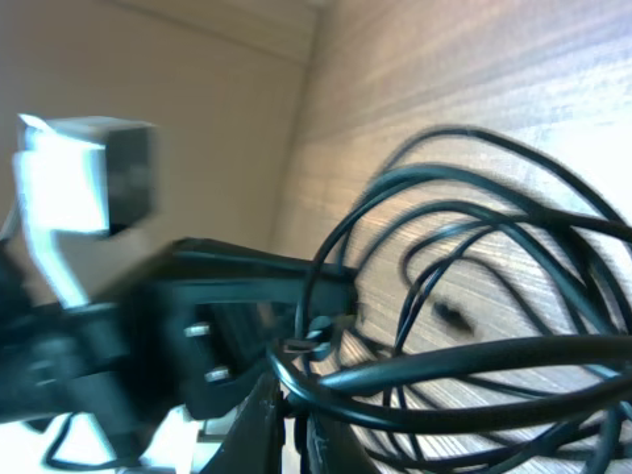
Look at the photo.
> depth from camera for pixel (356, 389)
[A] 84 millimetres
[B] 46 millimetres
[A] 84 millimetres
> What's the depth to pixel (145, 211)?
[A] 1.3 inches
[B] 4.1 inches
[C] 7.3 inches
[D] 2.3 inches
[C] 7.3 inches
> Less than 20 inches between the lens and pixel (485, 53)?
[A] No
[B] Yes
[B] Yes
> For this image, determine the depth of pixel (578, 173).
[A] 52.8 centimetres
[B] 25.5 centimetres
[B] 25.5 centimetres
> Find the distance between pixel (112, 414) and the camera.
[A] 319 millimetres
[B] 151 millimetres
[B] 151 millimetres
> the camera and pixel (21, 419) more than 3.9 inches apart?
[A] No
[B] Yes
[B] Yes
